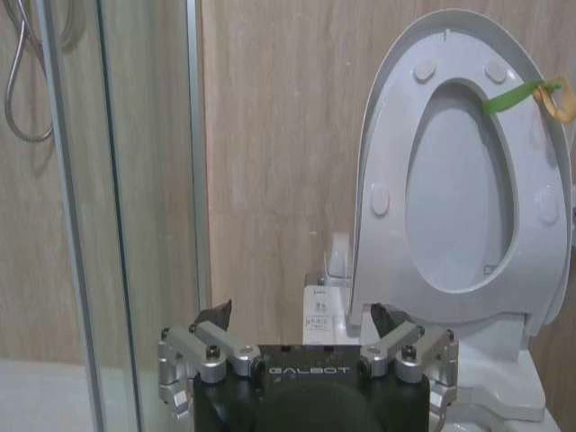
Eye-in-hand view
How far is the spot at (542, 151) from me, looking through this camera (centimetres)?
52.9
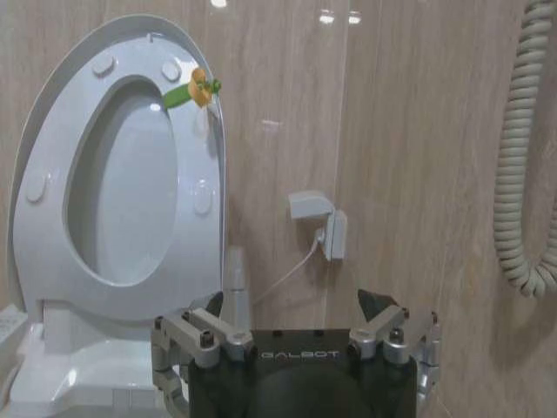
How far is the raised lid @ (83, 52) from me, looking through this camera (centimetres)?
56.7
